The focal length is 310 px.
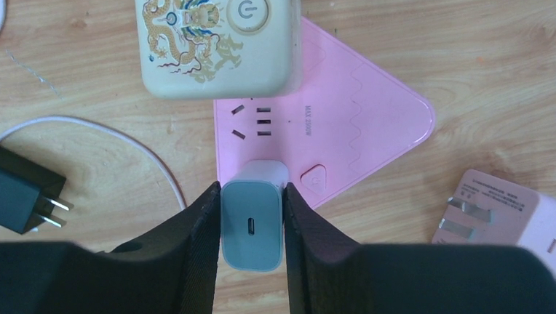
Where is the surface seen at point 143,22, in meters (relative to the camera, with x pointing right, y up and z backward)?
(-0.047, 0.048, -0.107)

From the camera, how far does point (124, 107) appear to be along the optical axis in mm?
196

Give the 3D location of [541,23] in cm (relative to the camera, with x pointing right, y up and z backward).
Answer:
(16.7, 8.5, -20.1)

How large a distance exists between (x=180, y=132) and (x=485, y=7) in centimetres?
20.9

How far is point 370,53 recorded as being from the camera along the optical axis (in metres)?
0.199

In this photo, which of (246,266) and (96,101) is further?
(96,101)

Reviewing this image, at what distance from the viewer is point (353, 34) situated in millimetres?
196

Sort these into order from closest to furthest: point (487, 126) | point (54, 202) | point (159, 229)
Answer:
point (159, 229)
point (54, 202)
point (487, 126)

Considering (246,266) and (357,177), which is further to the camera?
(357,177)

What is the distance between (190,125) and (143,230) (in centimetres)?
8.1

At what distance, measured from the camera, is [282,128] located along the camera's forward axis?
6.95 inches

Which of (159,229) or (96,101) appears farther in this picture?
(96,101)

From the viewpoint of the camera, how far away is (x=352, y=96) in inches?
7.01

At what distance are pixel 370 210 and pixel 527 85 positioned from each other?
13.1cm

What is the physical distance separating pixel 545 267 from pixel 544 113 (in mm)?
236

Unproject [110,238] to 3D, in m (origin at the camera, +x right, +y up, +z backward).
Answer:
(-0.116, -0.056, -0.212)

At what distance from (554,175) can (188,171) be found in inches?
9.87

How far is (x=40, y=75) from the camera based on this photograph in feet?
0.621

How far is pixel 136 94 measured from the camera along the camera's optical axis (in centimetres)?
19.5

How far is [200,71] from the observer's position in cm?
10.8

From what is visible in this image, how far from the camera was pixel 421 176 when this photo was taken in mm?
216

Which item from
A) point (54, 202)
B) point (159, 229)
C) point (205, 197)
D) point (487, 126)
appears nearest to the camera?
point (159, 229)

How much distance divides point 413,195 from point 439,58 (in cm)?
9.2
